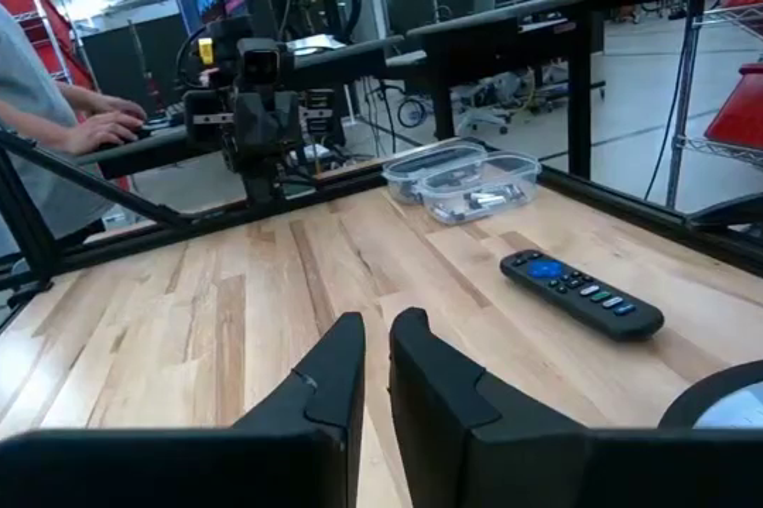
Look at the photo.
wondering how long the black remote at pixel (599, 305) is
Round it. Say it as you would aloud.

Fourteen centimetres

